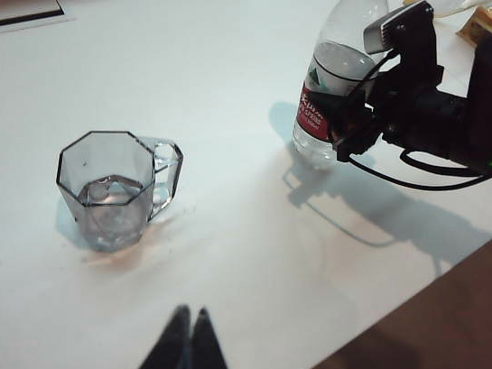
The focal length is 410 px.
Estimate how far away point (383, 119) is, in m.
0.391
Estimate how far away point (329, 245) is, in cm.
45.2
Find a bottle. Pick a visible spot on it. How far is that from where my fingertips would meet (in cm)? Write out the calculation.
Where the fingertips would meet: at (193, 324), depth ≈ 9.5 cm
Bottle: at (340, 63), depth ≈ 39.2 cm
Ahead = object depth - fingertip depth = 39.2 - 9.5 = 29.7 cm
Right of the fingertips ≈ 11.2 cm
Down from the fingertips ≈ -13.0 cm
Total distance = √(ahead² + right² + down²) = √(29.7² + 11.2² + (-13.0)²) = 34.3 cm
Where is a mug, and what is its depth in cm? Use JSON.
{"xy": [118, 177], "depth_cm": 41.9}
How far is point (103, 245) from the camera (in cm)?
39.6
